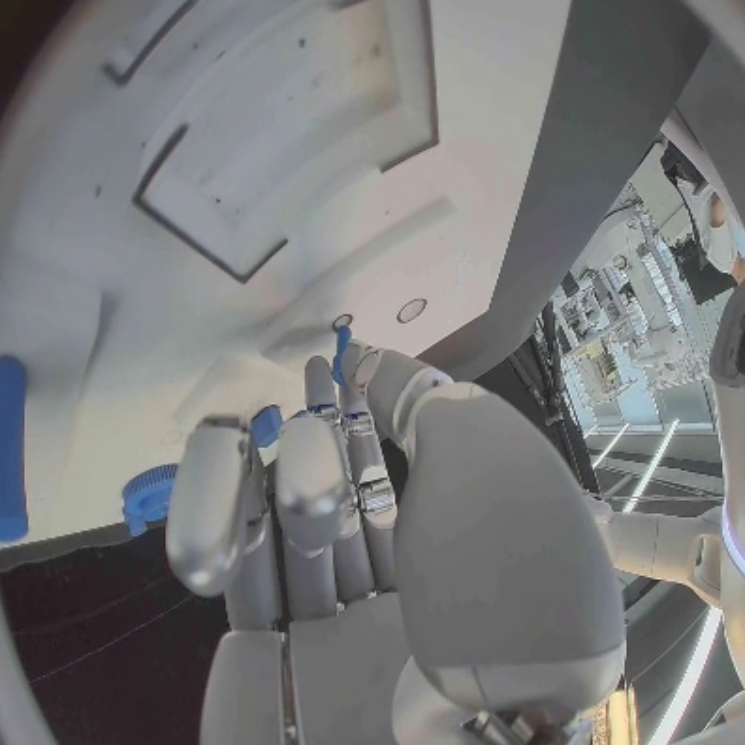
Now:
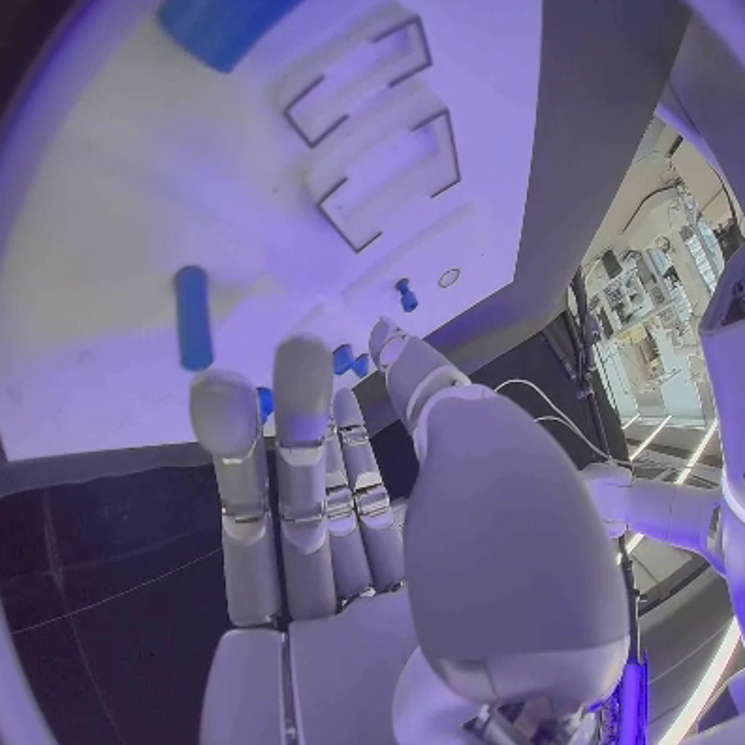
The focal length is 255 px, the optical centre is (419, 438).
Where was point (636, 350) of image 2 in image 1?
[594, 365]
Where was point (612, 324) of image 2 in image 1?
[569, 341]
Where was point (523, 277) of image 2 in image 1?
[498, 307]
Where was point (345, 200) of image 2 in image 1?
[194, 177]
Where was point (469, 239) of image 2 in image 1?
[441, 257]
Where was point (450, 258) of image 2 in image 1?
[413, 284]
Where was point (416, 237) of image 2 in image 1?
[361, 252]
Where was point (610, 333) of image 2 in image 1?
[568, 350]
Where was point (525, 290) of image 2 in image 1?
[499, 319]
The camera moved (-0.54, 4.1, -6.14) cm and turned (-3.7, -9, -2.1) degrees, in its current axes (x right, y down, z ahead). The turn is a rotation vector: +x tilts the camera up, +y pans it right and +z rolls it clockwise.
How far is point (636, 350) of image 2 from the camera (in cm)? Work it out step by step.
In image 1: (594, 365)
Lens distortion: too large to triangulate
Estimated depth ~ 277.4 cm
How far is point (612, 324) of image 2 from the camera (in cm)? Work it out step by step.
In image 1: (569, 341)
Lens distortion: too large to triangulate
Estimated depth ~ 273.9 cm
